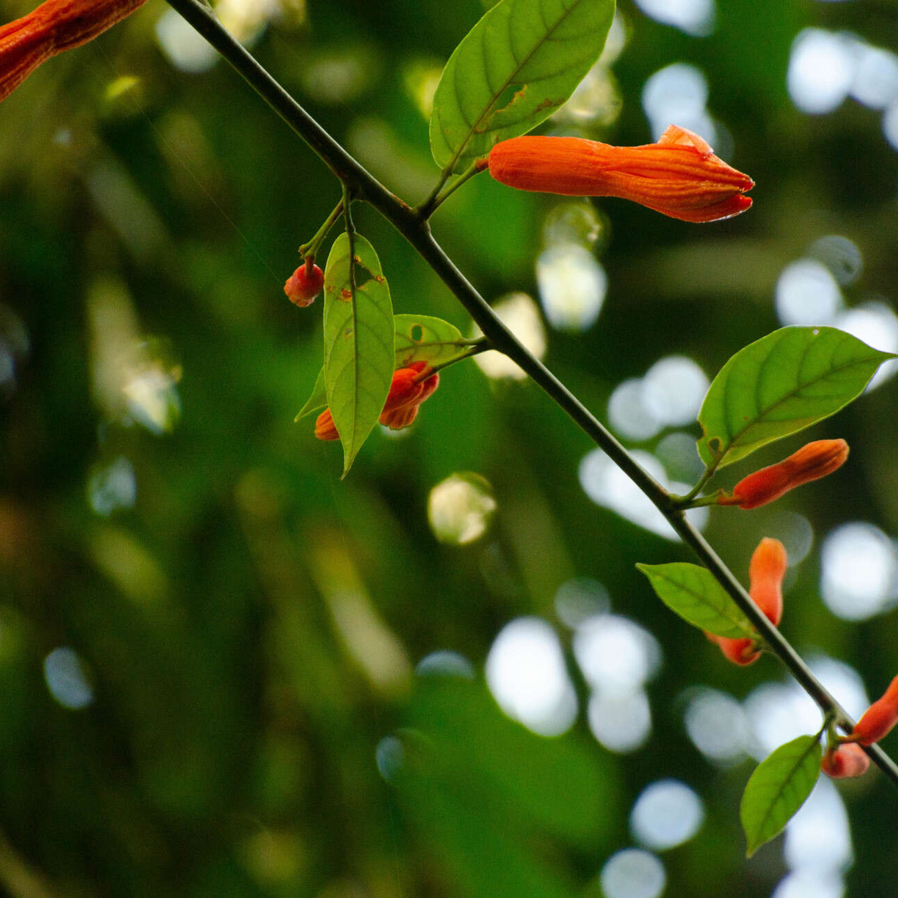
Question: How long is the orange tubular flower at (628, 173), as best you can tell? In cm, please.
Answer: Around 4.8 centimeters long.

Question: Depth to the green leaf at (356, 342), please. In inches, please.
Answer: Close to 9.1 inches.

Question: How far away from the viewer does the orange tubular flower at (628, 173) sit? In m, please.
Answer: It's 0.248 meters away.

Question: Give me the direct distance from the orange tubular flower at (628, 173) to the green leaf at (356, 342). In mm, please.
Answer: 59 millimeters or so.

